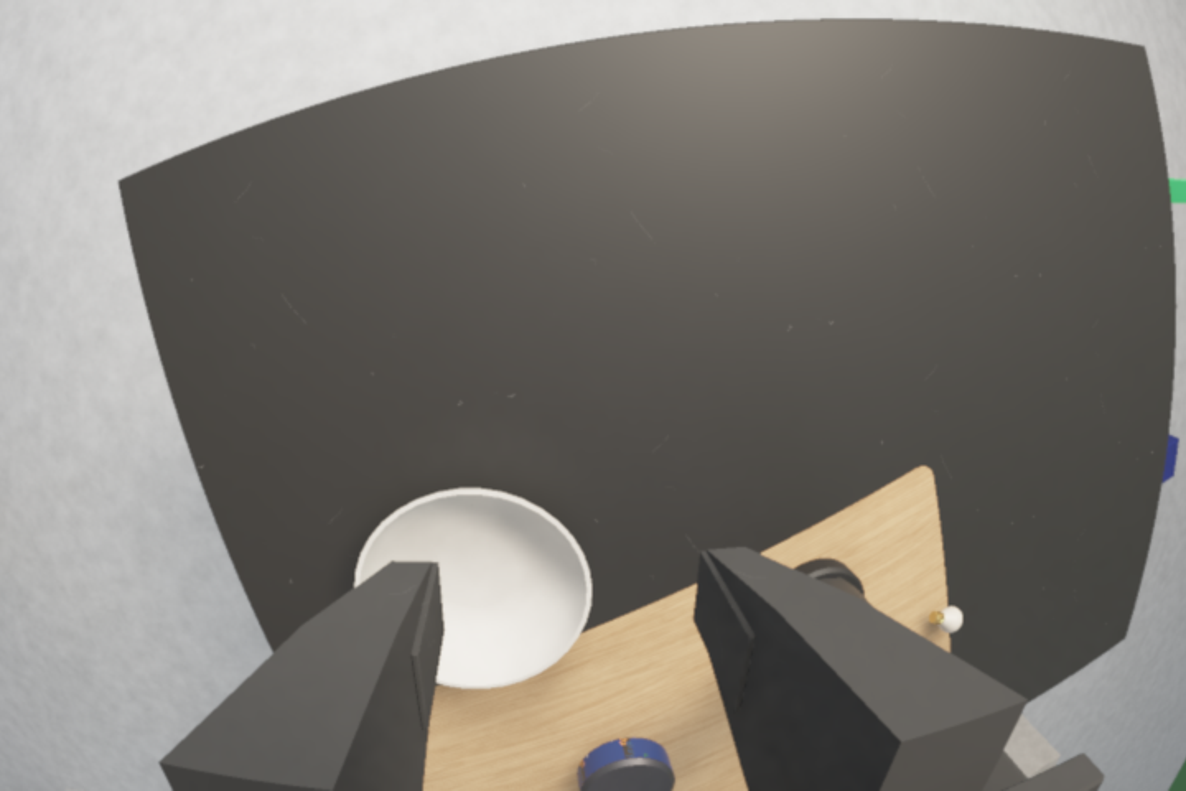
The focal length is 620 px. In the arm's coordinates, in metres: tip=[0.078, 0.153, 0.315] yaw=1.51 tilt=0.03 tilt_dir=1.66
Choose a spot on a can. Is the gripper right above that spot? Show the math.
Can: pixel (626, 767)
Going straight down, the gripper lands at: (518, 345)
Gap right in the picture ≈ 0.080 m
Gap up in the picture ≈ -0.348 m
Picture right, in the arm's axes = (cos(yaw), sin(yaw)) = (cos(1.51), sin(1.51)) = (0.061, 0.998)
Picture up, in the arm's axes = (-sin(yaw), cos(yaw)) = (-0.998, 0.061)
Move = gap right × picture right + gap up × picture up = 0.080 × (0.061, 0.998) + (-0.348) × (-0.998, 0.061) = (0.352, 0.059) m
Goal = tip + move = (0.078, 0.153) + (0.352, 0.059) = (0.430, 0.212) m
Distance to move = √(0.352² + 0.059²) = 0.357 m
Lined up (within 0.02 m)? 0.357 ≥ 0.02, so no
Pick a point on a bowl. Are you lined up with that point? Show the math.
Bowl: pixel (491, 582)
Going straight down, the gripper lands at: (518, 345)
Gap right in the picture ≈ -0.025 m
Gap up in the picture ≈ -0.172 m
Picture right, in the arm's axes = (cos(yaw), sin(yaw)) = (cos(1.51), sin(1.51)) = (0.061, 0.998)
Picture up, in the arm's axes = (-sin(yaw), cos(yaw)) = (-0.998, 0.061)
Move = gap right × picture right + gap up × picture up = -0.025 × (0.061, 0.998) + (-0.172) × (-0.998, 0.061) = (0.170, -0.035) m
Goal = tip + move = (0.078, 0.153) + (0.170, -0.035) = (0.248, 0.118) m
Distance to move = √(0.170² + (-0.035)²) = 0.174 m
Lined up (within 0.02 m)? 0.174 ≥ 0.02, so no
